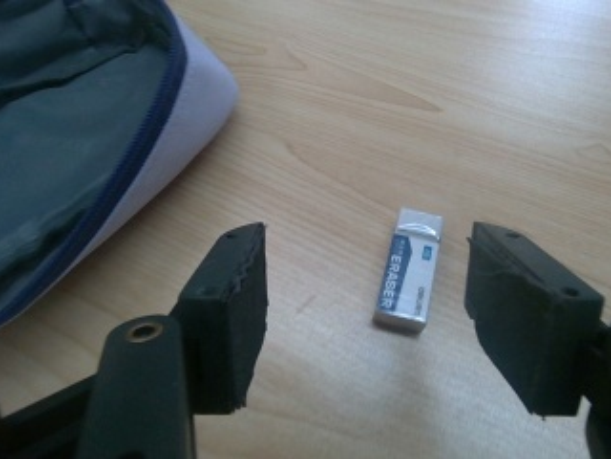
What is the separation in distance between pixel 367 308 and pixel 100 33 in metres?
0.192

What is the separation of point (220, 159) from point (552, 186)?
0.475 feet

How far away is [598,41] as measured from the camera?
0.697 ft

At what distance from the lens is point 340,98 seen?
20.2 cm

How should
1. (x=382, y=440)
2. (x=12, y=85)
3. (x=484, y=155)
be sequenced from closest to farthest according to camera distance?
(x=382, y=440)
(x=484, y=155)
(x=12, y=85)

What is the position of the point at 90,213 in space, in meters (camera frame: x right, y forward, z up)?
(-0.067, 0.133, 0.005)

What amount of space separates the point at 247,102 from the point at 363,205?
81mm

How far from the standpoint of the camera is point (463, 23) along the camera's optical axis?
22.5 cm

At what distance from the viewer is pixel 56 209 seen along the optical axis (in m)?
0.163

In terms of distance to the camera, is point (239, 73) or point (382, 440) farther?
point (239, 73)

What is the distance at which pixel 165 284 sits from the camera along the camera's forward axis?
0.160 metres

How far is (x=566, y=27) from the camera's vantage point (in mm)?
219

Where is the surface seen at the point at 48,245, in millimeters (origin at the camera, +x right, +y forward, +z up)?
(-92, 154, -6)

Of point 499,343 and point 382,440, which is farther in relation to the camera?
point 382,440

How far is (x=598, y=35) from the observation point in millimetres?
215

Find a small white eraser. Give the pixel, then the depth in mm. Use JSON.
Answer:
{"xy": [409, 268], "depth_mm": 145}

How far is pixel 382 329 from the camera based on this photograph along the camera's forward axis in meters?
0.146

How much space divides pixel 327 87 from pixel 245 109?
0.139ft
